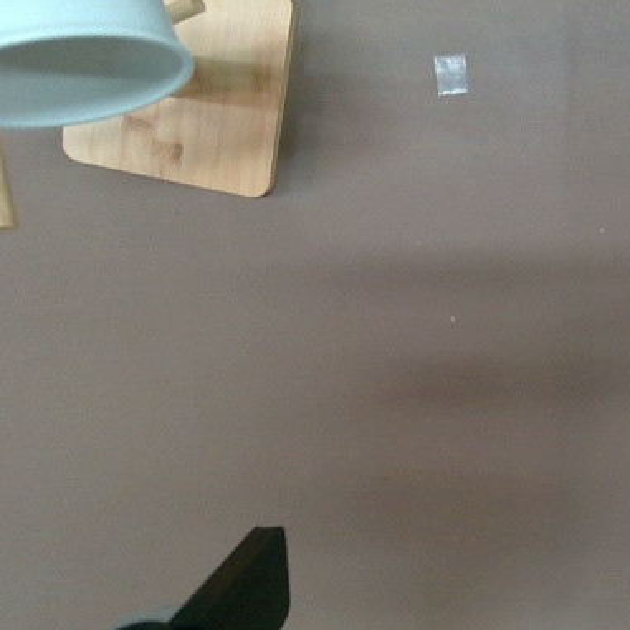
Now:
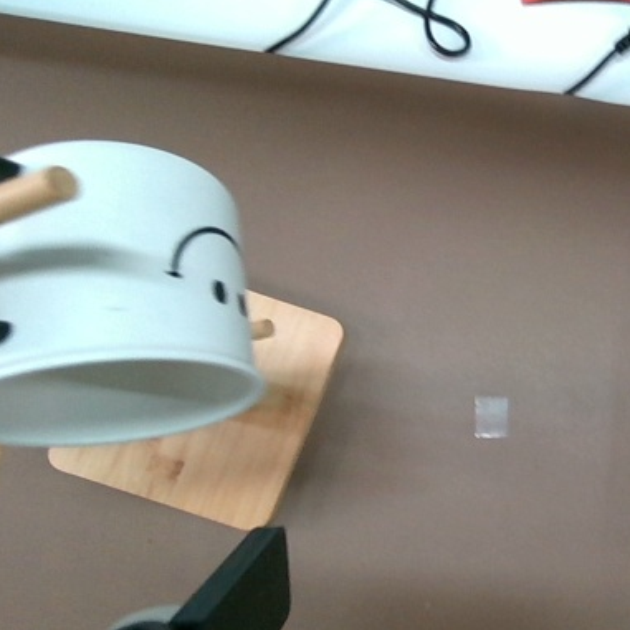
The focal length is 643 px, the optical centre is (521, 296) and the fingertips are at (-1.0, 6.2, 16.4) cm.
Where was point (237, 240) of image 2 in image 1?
out of view
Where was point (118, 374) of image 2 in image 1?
[55, 57]
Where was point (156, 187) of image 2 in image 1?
out of view
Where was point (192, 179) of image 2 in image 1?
out of view
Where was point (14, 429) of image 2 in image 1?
out of view
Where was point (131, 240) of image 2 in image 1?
out of view
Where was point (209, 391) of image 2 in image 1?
[147, 68]
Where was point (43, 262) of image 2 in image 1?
out of view
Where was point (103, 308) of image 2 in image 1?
out of view
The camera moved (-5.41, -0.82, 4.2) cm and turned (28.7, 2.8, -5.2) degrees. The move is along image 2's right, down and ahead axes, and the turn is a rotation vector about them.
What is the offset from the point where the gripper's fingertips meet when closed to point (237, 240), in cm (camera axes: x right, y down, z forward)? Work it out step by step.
Same point in image 1: out of view, so can't triangulate
Estimated depth ~ 25.4 cm
Right of the camera = (x - centre x) * depth / focal length = (237 - 521) * 25.4 / 643 = -11.2 cm
Down from the camera = (y - centre y) * depth / focal length = (240 - 296) * 25.4 / 643 = -2.2 cm
Offset = (right, down, depth) - fingertips = (-11.2, -2.2, 25.4) - (-1.0, 6.2, 16.4) = (-10.2, -8.4, 9.0) cm
Between the fingers? no
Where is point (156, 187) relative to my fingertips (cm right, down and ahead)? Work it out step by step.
Same point in image 1: out of view, so can't triangulate
Estimated depth ~ 22.2 cm
Right of the camera = (x - centre x) * depth / focal length = (156 - 521) * 22.2 / 643 = -12.6 cm
Down from the camera = (y - centre y) * depth / focal length = (187 - 296) * 22.2 / 643 = -3.8 cm
Offset = (right, down, depth) - fingertips = (-12.6, -3.8, 22.2) - (-1.0, 6.2, 16.4) = (-11.6, -10.0, 5.8) cm
Between the fingers? no
